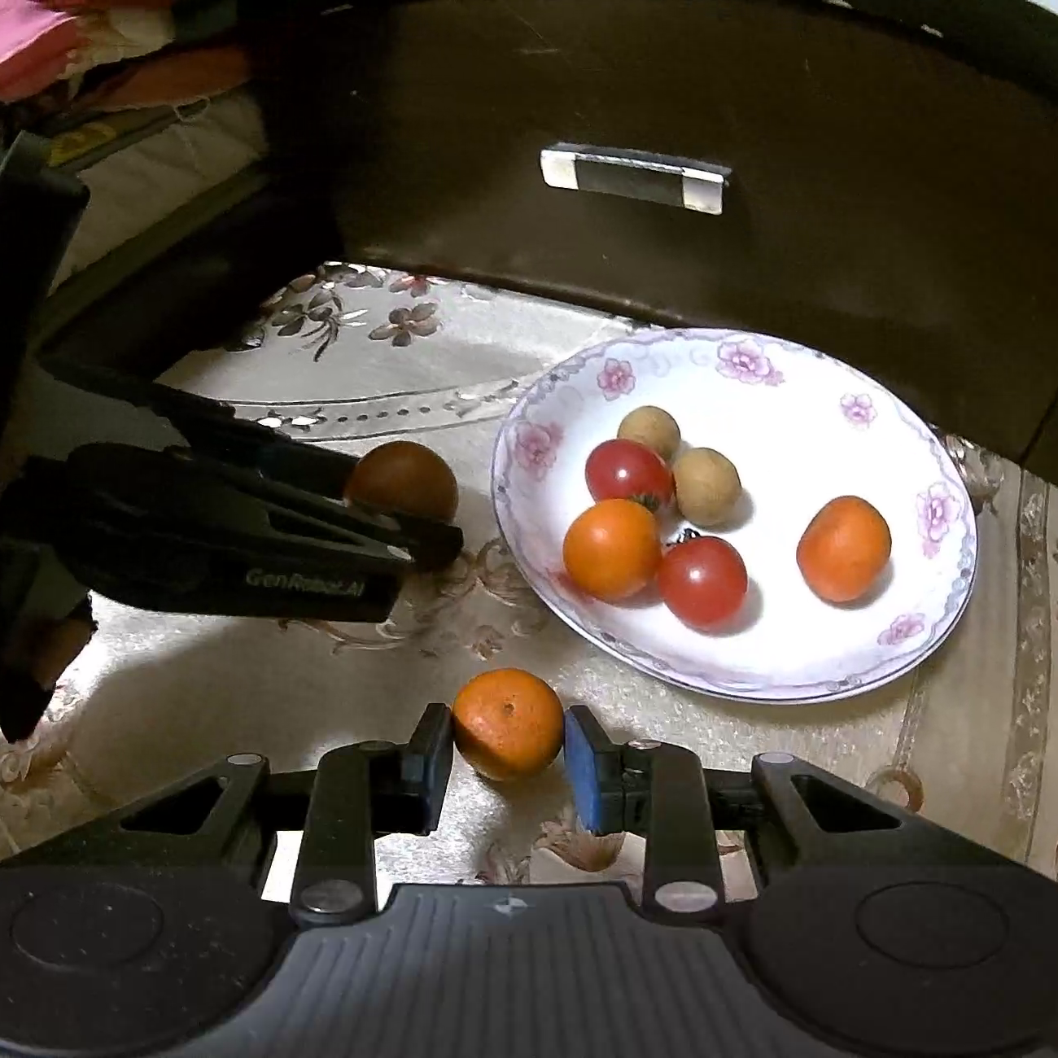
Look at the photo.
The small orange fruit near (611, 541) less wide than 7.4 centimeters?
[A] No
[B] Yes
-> [B] Yes
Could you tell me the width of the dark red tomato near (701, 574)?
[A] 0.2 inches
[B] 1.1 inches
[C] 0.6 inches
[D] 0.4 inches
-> [B] 1.1 inches
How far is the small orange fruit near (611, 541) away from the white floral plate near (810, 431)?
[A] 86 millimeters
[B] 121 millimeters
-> [B] 121 millimeters
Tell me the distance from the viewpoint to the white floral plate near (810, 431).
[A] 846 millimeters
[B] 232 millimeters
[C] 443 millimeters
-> [B] 232 millimeters
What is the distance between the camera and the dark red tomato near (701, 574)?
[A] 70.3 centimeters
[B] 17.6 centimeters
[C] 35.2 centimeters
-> [B] 17.6 centimeters
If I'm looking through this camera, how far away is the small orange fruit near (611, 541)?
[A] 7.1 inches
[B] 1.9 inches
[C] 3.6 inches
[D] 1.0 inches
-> [A] 7.1 inches
